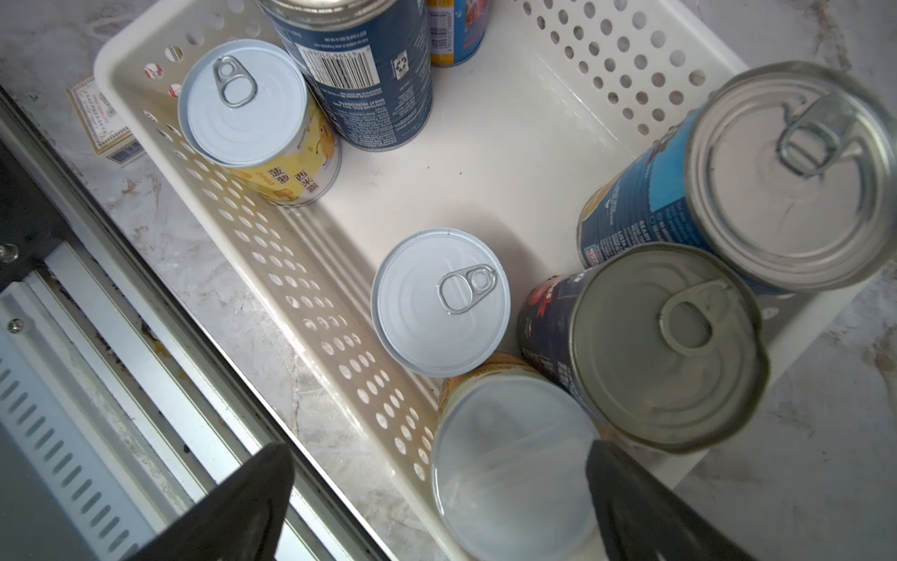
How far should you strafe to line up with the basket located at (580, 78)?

right by 9.9cm

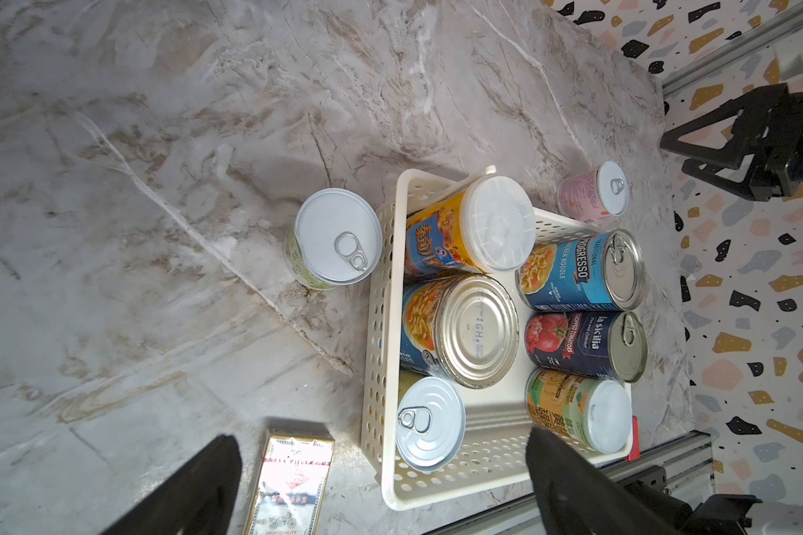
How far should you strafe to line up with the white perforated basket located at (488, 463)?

right by 10.3cm

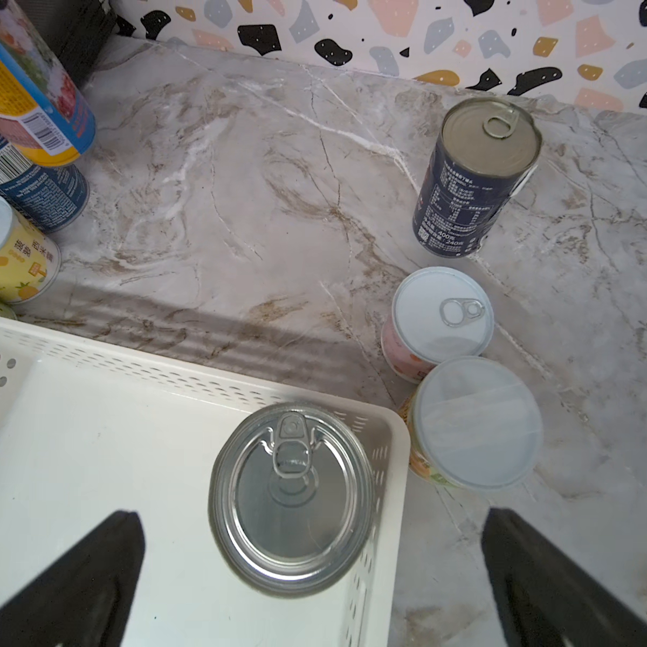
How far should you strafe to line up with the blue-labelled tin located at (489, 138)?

right by 12.9cm

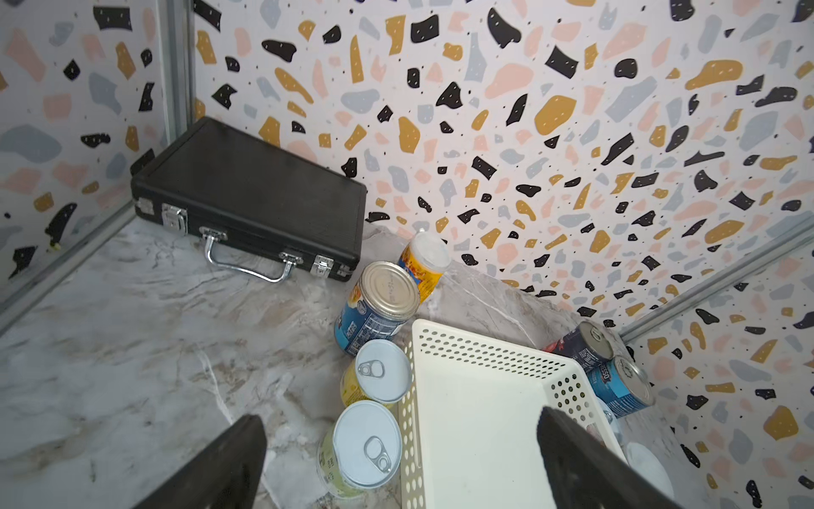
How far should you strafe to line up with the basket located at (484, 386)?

right by 13.8cm

